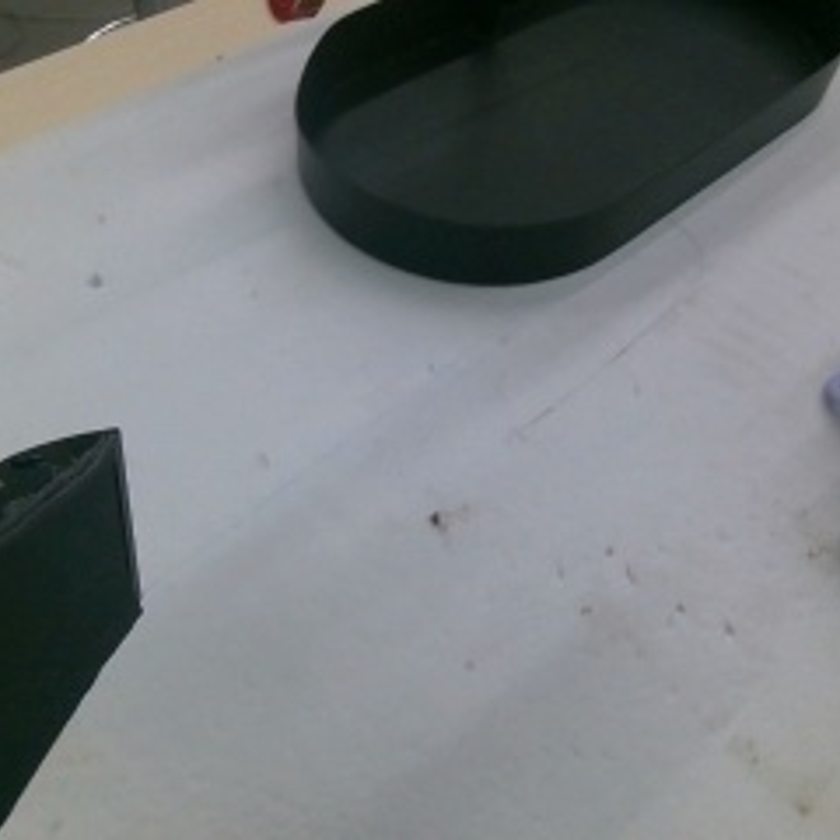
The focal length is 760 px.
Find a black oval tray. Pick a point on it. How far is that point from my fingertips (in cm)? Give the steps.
Where the fingertips would meet: at (485, 470), depth ≈ 11.4 cm
Black oval tray: at (516, 127), depth ≈ 34.0 cm
Ahead = object depth - fingertip depth = 34.0 - 11.4 = 22.6 cm
Right of the fingertips ≈ 3.3 cm
Down from the fingertips ≈ -13.9 cm
Straight-line distance = √(ahead² + right² + down²) = √(22.6² + 3.3² + (-13.9)²) = 26.7 cm
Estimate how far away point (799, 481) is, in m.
0.24
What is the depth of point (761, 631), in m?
0.21
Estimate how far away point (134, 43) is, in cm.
38.8
